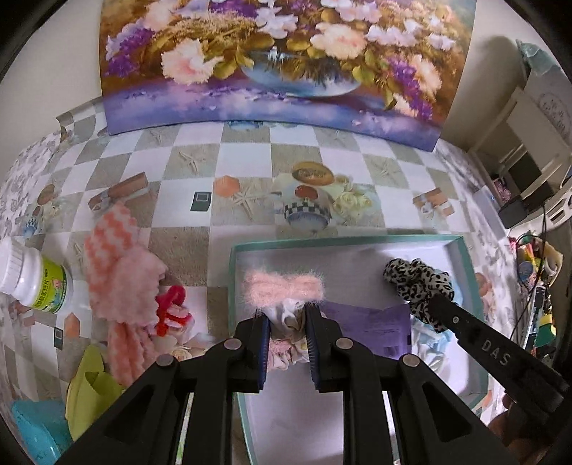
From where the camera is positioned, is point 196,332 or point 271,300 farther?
point 196,332

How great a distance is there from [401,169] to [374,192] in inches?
3.54

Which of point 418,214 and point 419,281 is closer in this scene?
point 419,281

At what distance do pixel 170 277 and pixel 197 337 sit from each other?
6.1cm

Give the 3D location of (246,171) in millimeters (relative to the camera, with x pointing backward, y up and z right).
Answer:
(-250, 72, -46)

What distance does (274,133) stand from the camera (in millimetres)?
289

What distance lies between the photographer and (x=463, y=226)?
0.28 meters

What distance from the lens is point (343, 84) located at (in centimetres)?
26.2

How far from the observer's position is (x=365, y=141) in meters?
0.32

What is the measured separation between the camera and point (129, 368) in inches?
4.83

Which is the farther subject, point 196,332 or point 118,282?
point 196,332

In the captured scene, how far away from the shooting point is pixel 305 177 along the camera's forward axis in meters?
0.26

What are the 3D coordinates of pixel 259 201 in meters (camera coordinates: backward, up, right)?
(-0.234, 0.033, -0.028)

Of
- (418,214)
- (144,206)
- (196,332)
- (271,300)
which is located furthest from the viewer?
(418,214)

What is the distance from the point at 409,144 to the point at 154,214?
418mm

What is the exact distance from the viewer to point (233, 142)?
0.27 meters

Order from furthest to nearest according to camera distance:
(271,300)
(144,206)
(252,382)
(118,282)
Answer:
(144,206)
(118,282)
(271,300)
(252,382)

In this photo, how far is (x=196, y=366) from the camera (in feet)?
0.22

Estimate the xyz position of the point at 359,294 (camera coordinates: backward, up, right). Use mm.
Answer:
(-202, -60, 72)

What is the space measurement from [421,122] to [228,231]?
14.57 inches

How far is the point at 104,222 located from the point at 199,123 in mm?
209

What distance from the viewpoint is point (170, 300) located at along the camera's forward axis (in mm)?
154

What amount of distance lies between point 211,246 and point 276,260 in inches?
2.54
